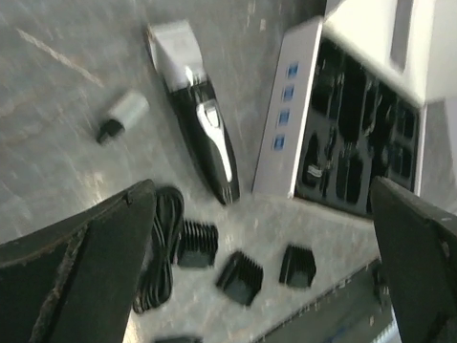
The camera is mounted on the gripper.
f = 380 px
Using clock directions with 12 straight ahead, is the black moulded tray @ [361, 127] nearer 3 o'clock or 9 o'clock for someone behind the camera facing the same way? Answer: 3 o'clock
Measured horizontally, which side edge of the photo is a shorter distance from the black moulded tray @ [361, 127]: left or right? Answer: right
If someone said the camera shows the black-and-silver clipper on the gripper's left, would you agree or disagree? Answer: agree
